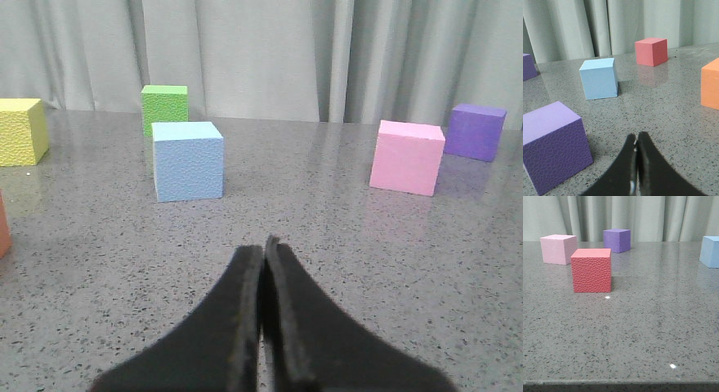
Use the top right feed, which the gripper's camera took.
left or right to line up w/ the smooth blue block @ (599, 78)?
left

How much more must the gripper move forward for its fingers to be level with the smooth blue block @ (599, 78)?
~9.9 in

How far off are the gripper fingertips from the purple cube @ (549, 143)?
~4.4 in

